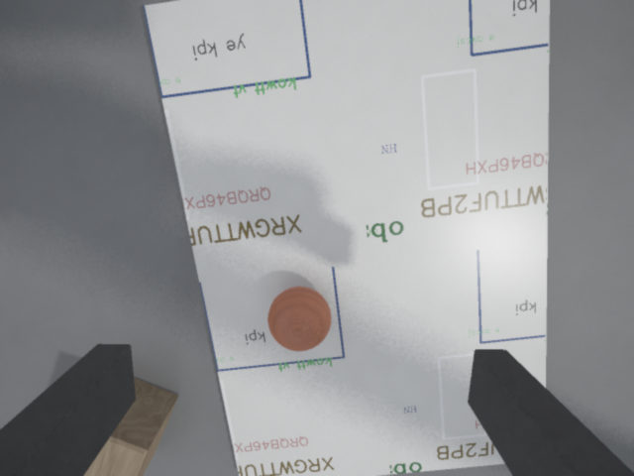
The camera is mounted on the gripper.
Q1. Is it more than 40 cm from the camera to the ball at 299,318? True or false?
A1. False.

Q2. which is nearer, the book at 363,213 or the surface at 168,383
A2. The book at 363,213.

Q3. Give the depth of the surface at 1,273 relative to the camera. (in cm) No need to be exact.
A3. 21 cm.

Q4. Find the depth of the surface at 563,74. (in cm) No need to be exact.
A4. 18 cm.

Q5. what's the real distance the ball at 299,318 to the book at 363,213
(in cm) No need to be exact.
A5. 6 cm.

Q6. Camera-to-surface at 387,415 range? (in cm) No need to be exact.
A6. 21 cm.

